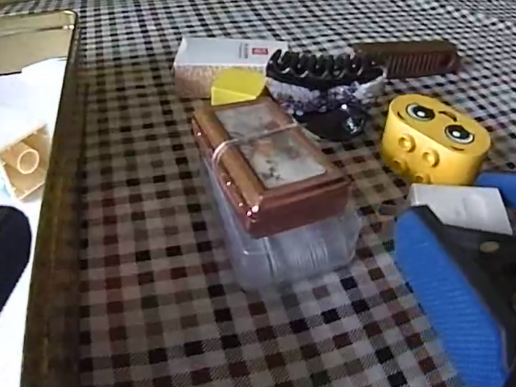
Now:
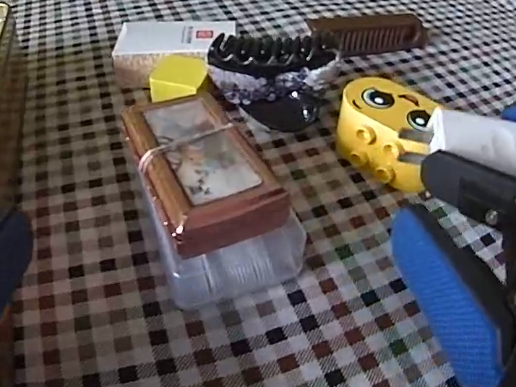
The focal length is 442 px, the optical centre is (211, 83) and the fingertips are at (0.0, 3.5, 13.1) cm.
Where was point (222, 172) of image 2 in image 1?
[290, 162]
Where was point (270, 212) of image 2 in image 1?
[334, 197]
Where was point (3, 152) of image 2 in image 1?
[75, 145]
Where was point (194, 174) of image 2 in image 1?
[265, 163]
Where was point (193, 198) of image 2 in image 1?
[266, 182]
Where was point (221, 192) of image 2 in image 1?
[291, 178]
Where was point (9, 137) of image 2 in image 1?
[75, 134]
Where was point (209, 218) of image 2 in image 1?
[282, 199]
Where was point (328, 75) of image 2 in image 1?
[375, 90]
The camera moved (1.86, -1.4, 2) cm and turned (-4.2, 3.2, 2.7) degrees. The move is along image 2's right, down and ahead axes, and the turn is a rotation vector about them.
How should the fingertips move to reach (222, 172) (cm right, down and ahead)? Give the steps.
In image 1: (290, 162)
Lens distortion: small
Without the rotation = (290, 162) rotated by (4.2, -3.2, -2.7) degrees = (267, 125)
Parallax in y = 125 − 172 = -47 px
Pixels from centre = 125 − 83 = 42 px
Depth = (focal length × move down − pixels from centre × move ahead) ÷ parallax = (442 × (-1.4) − 42 × 2) ÷ (-47) = (-618.8 − 84) ÷ (-47) = -702.8 ÷ (-47) = 15.0 cm
Right of the camera = (x − centre x) × depth ÷ focal length = (222 − 211) × 15.0 ÷ 442 = 0.4 cm
Down from the camera = (y − centre y) × depth ÷ focal length = (172 − 83) × 15.0 ÷ 442 = 3.0 cm
From the fingertips = (right, down, depth) − fingertips = (0.4, 3.0, 15.0) − (0.0, 3.5, 13.1) = (0.4, -0.5, 1.9) cm
Between the fingers? no
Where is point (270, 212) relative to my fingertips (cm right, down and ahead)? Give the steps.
In image 1: (334, 197)
Lens distortion: small
Without the rotation = (334, 197) rotated by (4.2, -3.2, -2.7) degrees = (310, 157)
Parallax in y = 157 − 212 = -55 px
Pixels from centre = 157 − 83 = 74 px
Depth = (focal length × move down − pixels from centre × move ahead) ÷ parallax = (442 × (-1.4) − 74 × 2) ÷ (-55) = (-618.8 − 148) ÷ (-55) = -766.8 ÷ (-55) = 13.9 cm
Right of the camera = (x − centre x) × depth ÷ focal length = (270 − 211) × 13.9 ÷ 442 = 1.9 cm
Down from the camera = (y − centre y) × depth ÷ focal length = (212 − 83) × 13.9 ÷ 442 = 4.1 cm
From the fingertips = (right, down, depth) − fingertips = (1.9, 4.1, 13.9) − (0.0, 3.5, 13.1) = (1.9, 0.6, 0.8) cm
Between the fingers? maybe
